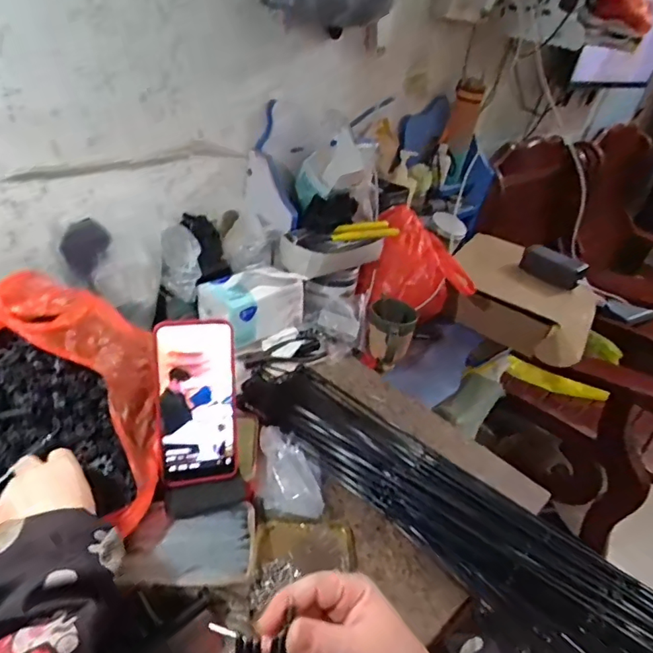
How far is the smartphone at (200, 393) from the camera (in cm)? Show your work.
Opposite edges: (193, 319), (203, 481)
Real size parallel to the image plane: about 16.3 cm
Size in pixels = sqrt((203 - 193)^2 + (481 - 319)^2) = 162 px
Focal length: about 490 px
Distance from the camera = focal length * real size / size in pixels = 490 * 16.3 / 162 = 49.3 cm
